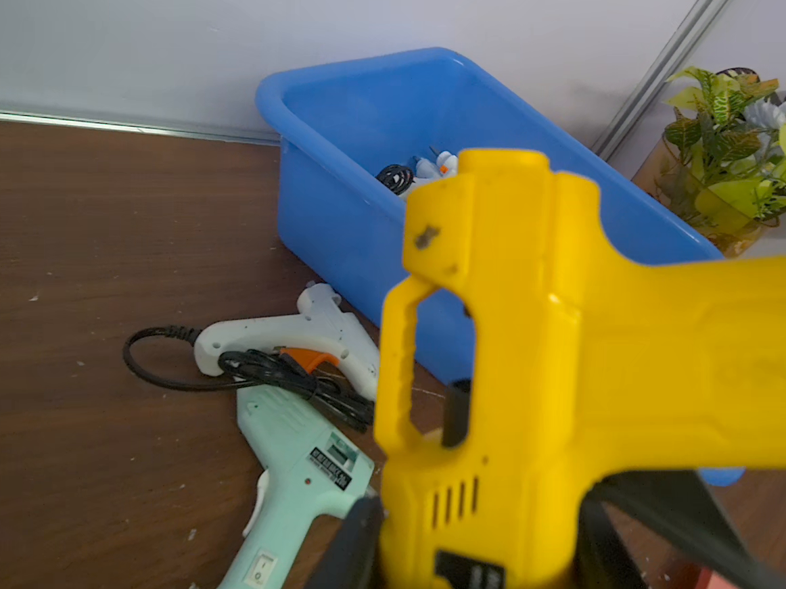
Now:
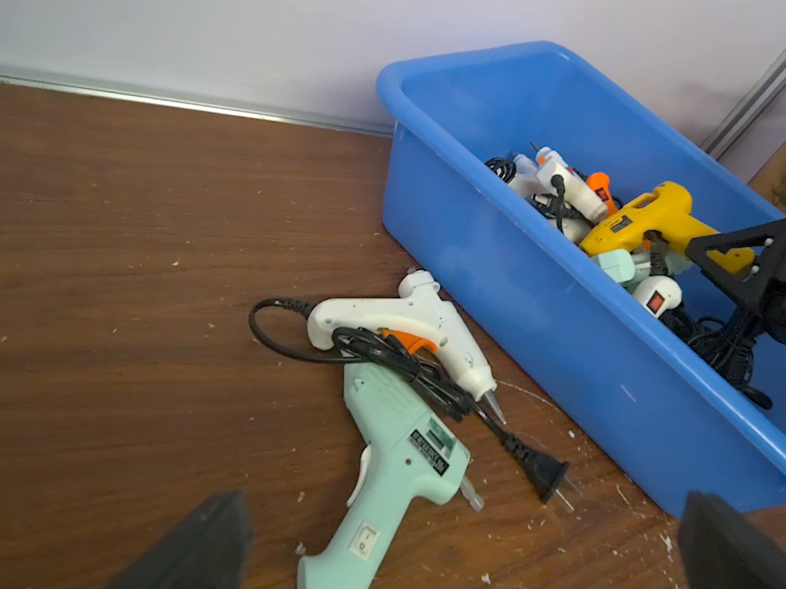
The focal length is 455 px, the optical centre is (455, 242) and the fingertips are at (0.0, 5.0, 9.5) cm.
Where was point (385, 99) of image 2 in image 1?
[264, 112]
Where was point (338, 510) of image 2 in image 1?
[234, 542]
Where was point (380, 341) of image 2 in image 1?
[274, 362]
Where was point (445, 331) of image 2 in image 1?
[346, 343]
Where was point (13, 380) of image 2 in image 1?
out of view
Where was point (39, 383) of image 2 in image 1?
out of view
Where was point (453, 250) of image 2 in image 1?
[353, 260]
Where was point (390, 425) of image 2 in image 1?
[288, 446]
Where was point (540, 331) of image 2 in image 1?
[441, 334]
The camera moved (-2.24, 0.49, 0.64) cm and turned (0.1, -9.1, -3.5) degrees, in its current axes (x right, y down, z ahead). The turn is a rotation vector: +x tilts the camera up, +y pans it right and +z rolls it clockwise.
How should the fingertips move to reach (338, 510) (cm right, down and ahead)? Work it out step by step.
Match in image 1: (234, 542)
Lens distortion: small
With the camera's turn undone = (234, 542) rotated by (-0.1, 9.1, 3.5) degrees = (301, 513)
Shift in x = 301 - 338 = -37 px
Pixels from centre = 301 - 455 = -154 px
Depth = (focal length · move right - pixels from centre · move ahead) / shift = (455 · (-2.24) - (-154) · 0.64) / (-37) = (-1019.2 - (-98.56)) / (-37) = -920.64 / (-37) = 24.9 cm
Right of the camera ≈ -6.4 cm
Down from the camera ≈ 13.6 cm
From the fingertips = (right, down, depth) - fingertips = (-6.4, 13.6, 24.9) - (0.0, 5.0, 9.5) = (-6.4, 8.6, 15.4) cm
Between the fingers? no
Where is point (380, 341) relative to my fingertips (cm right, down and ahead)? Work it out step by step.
Match in image 1: (274, 362)
Lens distortion: small
With the camera's turn undone = (274, 362) rotated by (-0.1, 9.1, 3.5) degrees = (347, 348)
Shift in x = 347 - 380 = -33 px
Pixels from centre = 347 - 455 = -108 px
Depth = (focal length · move right - pixels from centre · move ahead) / shift = (455 · (-2.24) - (-108) · 0.64) / (-33) = (-1019.2 - (-69.12)) / (-33) = -950.08 / (-33) = 28.8 cm
Right of the camera ≈ -4.7 cm
Down from the camera ≈ 5.9 cm
From the fingertips = (right, down, depth) - fingertips = (-4.7, 5.9, 28.8) - (0.0, 5.0, 9.5) = (-4.7, 0.9, 19.3) cm
Between the fingers? no
